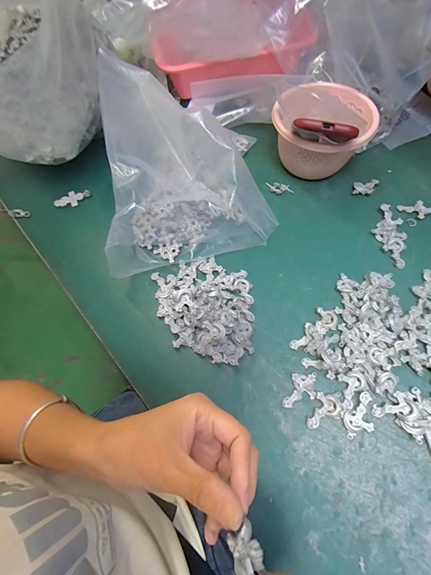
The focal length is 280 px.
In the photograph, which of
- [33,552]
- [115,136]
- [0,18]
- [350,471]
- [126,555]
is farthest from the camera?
[0,18]

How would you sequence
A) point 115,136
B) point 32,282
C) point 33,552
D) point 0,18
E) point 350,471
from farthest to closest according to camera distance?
point 32,282 > point 0,18 > point 115,136 > point 350,471 > point 33,552

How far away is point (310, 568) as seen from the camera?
25.4 cm

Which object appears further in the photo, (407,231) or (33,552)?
(407,231)

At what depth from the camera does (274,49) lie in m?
0.484

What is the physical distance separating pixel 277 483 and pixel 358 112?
0.522 m

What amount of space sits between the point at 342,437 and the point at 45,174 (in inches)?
23.03

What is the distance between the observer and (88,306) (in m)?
0.392

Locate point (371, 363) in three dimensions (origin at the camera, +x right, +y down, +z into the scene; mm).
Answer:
(184, 89, 324)

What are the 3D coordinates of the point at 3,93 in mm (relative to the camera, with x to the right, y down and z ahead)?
(-341, -312, 442)

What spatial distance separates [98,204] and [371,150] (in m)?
0.488

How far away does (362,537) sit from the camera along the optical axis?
263 millimetres

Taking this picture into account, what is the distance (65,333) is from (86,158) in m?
0.843

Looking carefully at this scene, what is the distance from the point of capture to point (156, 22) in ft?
1.411

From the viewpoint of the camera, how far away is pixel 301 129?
359 mm

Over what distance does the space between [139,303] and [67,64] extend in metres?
0.350

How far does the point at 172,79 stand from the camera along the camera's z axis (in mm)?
500

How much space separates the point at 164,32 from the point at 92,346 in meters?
1.032

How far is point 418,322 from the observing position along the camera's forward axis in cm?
34.2

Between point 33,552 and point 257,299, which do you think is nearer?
point 33,552

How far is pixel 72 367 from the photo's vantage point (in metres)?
1.109

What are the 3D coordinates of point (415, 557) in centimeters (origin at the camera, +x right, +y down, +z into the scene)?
(18.6, 25.1, 25.6)

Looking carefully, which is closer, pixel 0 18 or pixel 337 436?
pixel 337 436
